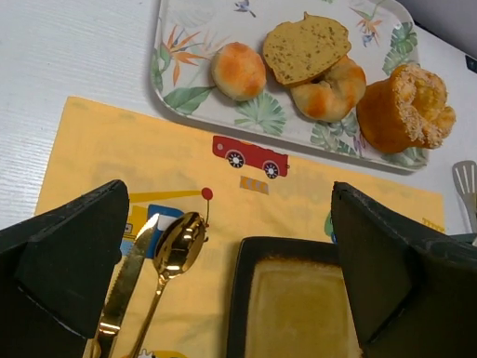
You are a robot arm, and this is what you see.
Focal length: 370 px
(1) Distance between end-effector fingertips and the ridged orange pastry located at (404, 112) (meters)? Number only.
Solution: 0.389
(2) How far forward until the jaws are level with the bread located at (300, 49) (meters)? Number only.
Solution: 0.299
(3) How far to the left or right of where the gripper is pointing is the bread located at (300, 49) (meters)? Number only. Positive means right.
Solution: 0.077
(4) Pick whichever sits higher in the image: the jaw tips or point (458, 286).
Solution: the jaw tips
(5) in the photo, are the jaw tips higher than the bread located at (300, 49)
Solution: no
